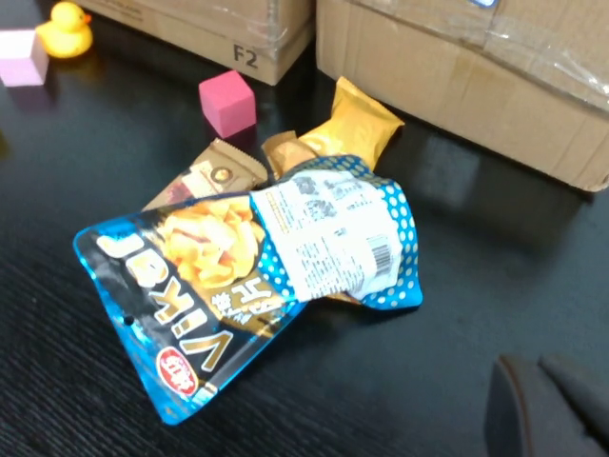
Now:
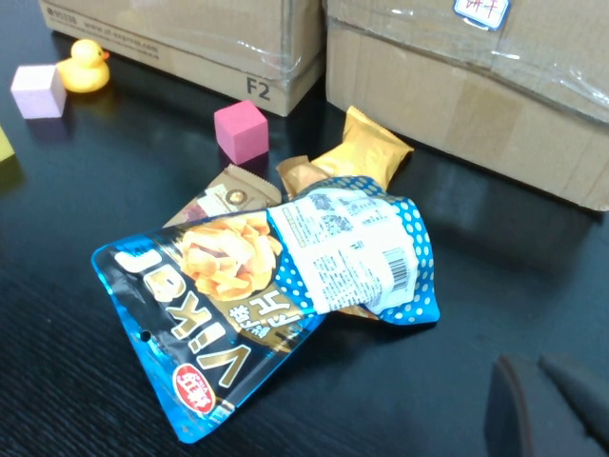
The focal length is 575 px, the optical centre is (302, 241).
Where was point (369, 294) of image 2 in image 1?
[351, 282]
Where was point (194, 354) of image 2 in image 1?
[177, 339]
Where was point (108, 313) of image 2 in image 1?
[93, 294]
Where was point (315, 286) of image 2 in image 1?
[297, 273]
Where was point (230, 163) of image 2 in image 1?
[216, 136]
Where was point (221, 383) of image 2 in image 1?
[203, 367]
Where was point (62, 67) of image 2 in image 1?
[42, 31]
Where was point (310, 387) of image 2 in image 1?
[292, 370]
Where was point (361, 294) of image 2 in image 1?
[342, 282]
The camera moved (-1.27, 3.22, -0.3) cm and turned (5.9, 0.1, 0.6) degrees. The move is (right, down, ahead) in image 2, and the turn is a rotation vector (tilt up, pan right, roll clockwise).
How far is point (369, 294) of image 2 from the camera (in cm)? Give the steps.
Match in image 1: (351, 282)
Lens distortion: small
Without the rotation = (351, 282) rotated by (-5.9, -0.1, -0.6) degrees = (351, 342)
Shift in y = 342 - 294 = 48 px
Pixels from centre = 342 - 241 = 101 px
Depth = (focal length * move down - pixels from centre * move ahead) / shift = (575 * 3.22 - 101 * (-0.3)) / 48 = (1851.5 - (-30.3)) / 48 = 1881.8 / 48 = 39.2 cm
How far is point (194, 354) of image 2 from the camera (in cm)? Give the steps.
Match in image 1: (177, 339)
Lens distortion: small
Without the rotation = (177, 339) rotated by (-5.9, -0.1, -0.6) degrees = (174, 403)
Shift in y = 403 - 354 = 49 px
Pixels from centre = 403 - 241 = 162 px
Depth = (focal length * move down - pixels from centre * move ahead) / shift = (575 * 3.22 - 162 * (-0.3)) / 49 = (1851.5 - (-48.6)) / 49 = 1900.1 / 49 = 38.8 cm
